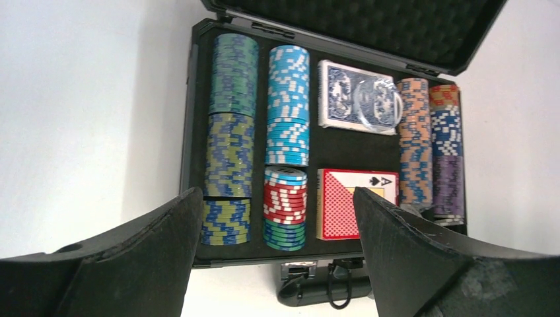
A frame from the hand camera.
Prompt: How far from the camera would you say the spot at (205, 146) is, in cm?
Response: Looks like 23.3 cm.

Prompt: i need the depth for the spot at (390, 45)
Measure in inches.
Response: The camera is 12.9 in from the spot at (390, 45).

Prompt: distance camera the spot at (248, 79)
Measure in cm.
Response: It's 23.7 cm away.

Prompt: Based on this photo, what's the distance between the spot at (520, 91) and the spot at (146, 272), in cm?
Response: Close to 65.7 cm.

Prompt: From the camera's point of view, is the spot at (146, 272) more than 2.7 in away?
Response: yes

